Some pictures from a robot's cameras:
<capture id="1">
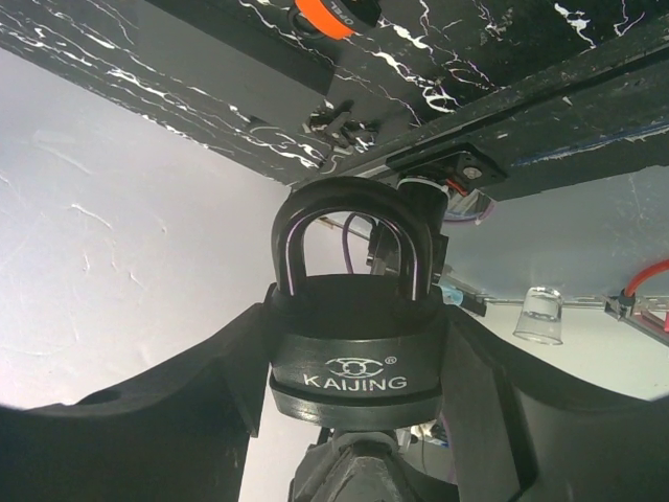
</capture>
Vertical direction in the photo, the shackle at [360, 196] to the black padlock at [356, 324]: down.
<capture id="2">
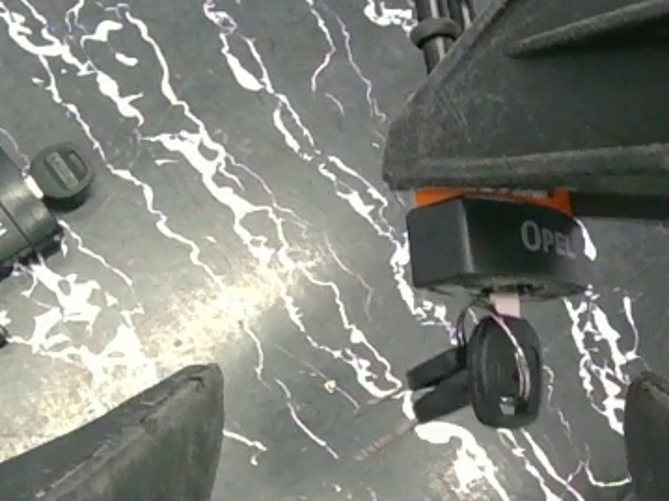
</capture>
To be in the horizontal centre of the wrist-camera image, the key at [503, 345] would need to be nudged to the left.
